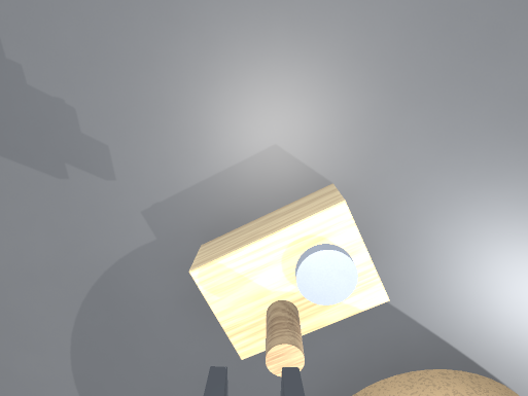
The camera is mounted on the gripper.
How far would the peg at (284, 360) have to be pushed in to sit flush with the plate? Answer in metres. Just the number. 0.034
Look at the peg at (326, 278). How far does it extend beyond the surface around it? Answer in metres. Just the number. 0.007
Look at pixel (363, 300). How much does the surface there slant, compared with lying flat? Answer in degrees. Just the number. 0
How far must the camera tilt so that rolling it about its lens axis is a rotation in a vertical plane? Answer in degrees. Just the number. 76
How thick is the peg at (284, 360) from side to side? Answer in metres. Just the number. 0.015
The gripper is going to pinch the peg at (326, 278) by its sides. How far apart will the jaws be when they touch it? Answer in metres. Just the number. 0.026
